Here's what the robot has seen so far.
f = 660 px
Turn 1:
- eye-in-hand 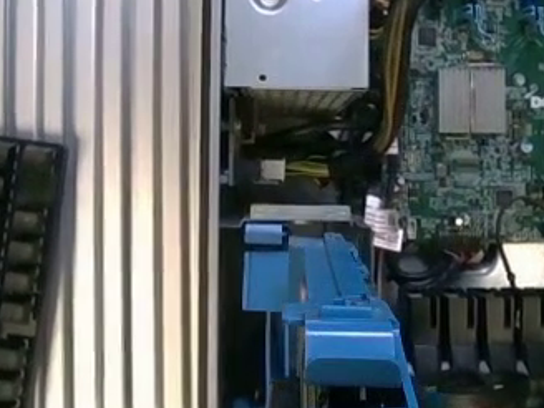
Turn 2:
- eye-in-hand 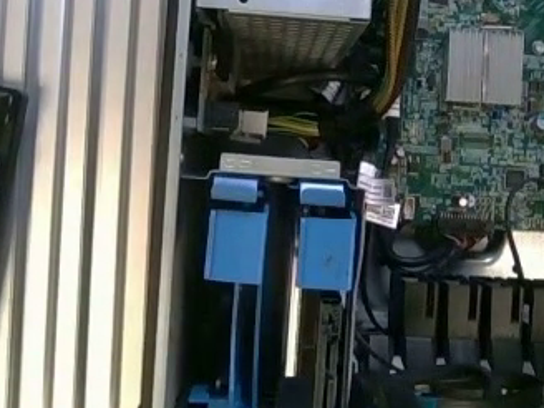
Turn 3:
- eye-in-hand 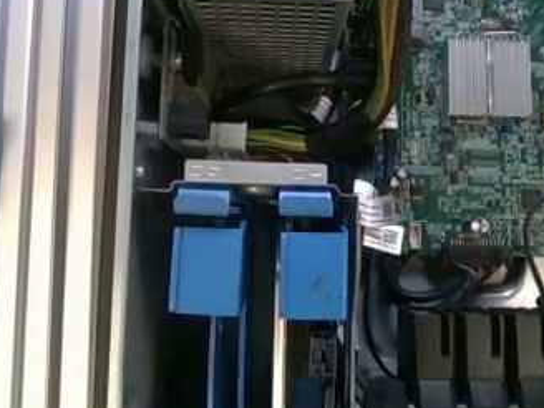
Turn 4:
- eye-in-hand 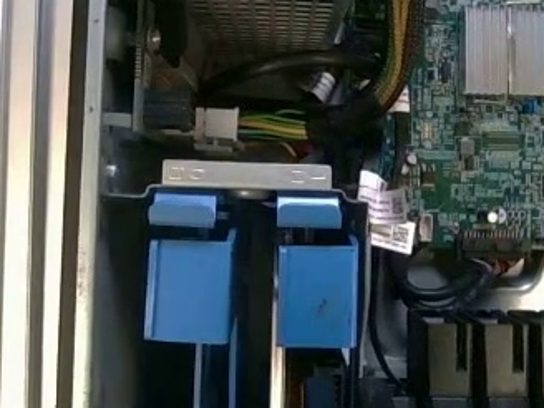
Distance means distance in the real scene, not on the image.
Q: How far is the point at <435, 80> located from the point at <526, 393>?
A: 5.7 in
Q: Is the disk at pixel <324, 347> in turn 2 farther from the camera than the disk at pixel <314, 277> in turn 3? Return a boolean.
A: True
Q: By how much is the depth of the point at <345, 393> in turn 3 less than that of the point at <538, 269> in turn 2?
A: 7.3 in
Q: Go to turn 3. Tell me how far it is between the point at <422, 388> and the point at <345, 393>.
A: 2.6 in
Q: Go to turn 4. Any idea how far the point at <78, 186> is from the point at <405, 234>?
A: 5.3 in
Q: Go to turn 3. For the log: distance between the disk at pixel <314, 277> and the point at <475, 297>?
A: 6.9 in
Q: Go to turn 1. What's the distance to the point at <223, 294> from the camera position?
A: 11.7 in
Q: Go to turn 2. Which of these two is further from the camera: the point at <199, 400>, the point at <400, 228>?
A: The point at <400, 228>
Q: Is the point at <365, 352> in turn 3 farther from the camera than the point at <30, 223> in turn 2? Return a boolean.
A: False
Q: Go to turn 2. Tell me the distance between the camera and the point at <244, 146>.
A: 11.9 in
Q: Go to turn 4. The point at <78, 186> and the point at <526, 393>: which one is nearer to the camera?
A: The point at <78, 186>
